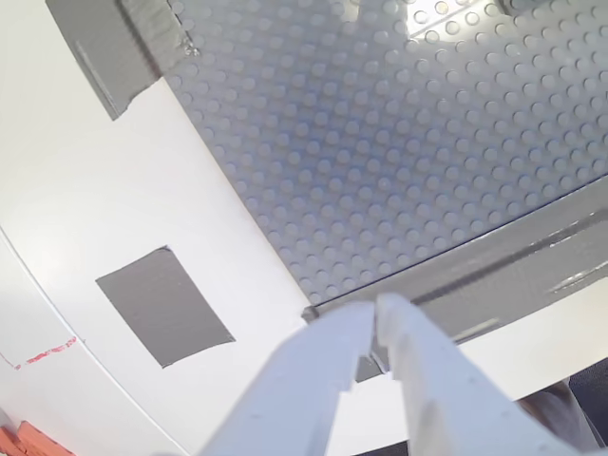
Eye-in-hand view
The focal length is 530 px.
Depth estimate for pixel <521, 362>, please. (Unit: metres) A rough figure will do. 0.23 metres
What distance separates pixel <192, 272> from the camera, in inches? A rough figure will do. 9 inches
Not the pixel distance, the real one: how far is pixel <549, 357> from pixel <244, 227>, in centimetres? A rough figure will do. 16 centimetres
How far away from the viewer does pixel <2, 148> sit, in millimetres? 205 millimetres
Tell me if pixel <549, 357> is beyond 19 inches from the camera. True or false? false
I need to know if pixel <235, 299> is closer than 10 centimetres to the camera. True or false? false
